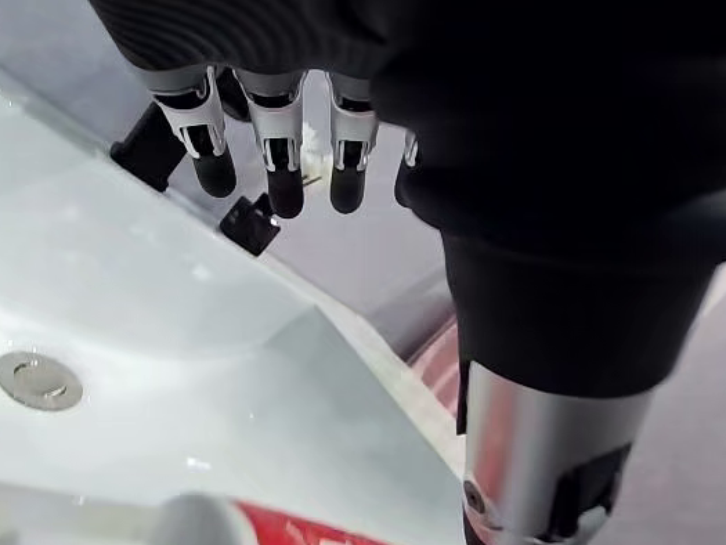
> How far is the drain at column 35, row 379 from me, looking through this camera? Answer in a sentence.
The camera is separated from the drain at column 35, row 379 by 26.2 cm.
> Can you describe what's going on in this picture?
A robotic hand with black and silver fingers hangs over the edge of a glossy white basin. The basin has a round metal drain, and something red and white pokes in at the bottom of the view. A pale surface and a pinkish item can be seen beyond the basin's edge.
> I want to know how far the drain at column 35, row 379 is from pixel column 194, row 275. Answer in a sentence.
Between the drain at column 35, row 379 and pixel column 194, row 275, the distance is 12.9 cm.
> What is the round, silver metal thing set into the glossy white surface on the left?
It is a drain in the white basin.
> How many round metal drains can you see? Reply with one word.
One
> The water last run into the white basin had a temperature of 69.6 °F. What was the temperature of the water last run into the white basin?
69.6 °F
